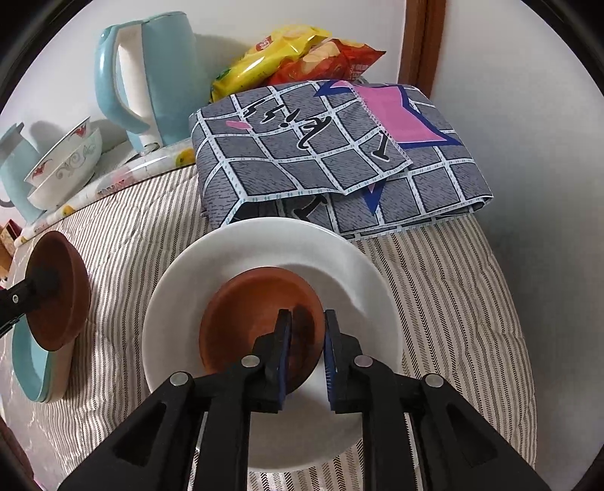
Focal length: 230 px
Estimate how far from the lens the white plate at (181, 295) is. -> 11.1cm.
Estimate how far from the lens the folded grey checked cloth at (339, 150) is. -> 18.6cm.
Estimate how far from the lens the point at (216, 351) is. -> 11.6cm.
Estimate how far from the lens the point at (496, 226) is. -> 27.3cm.
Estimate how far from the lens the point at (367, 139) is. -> 18.5cm.
